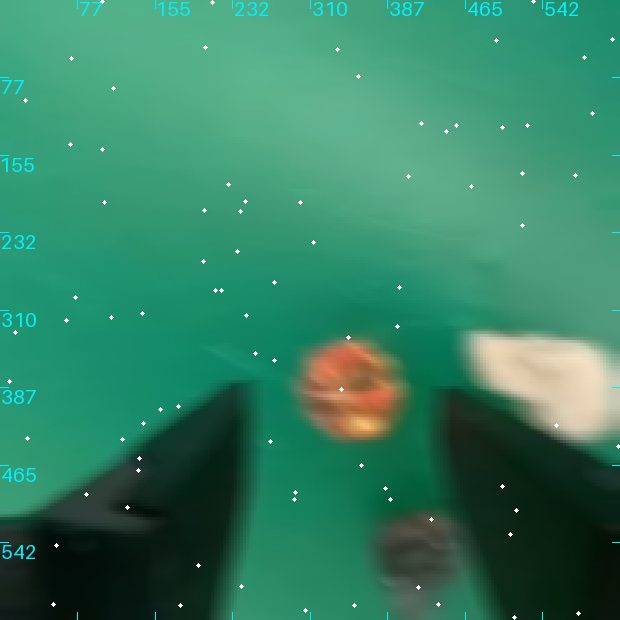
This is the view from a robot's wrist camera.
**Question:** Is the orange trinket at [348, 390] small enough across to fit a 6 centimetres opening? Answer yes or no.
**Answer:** yes

